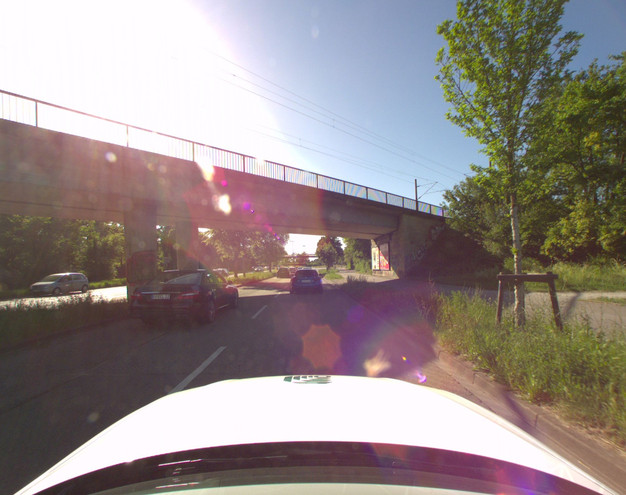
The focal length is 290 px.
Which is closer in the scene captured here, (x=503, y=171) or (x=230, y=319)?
(x=503, y=171)

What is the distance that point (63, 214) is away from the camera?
14909 millimetres

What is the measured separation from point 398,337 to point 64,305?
9.28 metres

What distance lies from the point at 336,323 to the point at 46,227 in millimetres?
37853

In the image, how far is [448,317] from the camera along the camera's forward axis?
19.0 feet

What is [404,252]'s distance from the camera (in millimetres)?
24726

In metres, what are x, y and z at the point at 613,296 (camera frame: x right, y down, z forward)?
(8.55, 1.39, 8.51)

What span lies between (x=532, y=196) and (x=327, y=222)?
43.7 feet

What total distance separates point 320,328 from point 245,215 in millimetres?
11235

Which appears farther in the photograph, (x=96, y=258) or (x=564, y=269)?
(x=96, y=258)

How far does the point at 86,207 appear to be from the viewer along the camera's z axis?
1332 centimetres

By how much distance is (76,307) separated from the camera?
880cm

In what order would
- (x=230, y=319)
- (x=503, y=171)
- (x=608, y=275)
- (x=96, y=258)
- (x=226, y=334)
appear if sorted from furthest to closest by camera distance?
(x=96, y=258) > (x=608, y=275) > (x=230, y=319) > (x=226, y=334) > (x=503, y=171)

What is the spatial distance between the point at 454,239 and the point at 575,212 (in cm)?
774

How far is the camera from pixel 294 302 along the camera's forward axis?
40.1ft

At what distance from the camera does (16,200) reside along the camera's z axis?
458 inches

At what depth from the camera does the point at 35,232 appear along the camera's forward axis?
27.8 metres

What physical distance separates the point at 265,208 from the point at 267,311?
26.5ft

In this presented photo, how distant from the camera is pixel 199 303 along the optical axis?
23.2 ft

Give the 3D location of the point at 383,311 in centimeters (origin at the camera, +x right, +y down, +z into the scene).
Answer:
(213, 192, 874)

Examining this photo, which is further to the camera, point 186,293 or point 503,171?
point 186,293

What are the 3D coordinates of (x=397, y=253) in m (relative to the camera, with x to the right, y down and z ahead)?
(7.58, 0.59, 26.46)

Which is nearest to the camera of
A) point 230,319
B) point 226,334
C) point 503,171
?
point 503,171
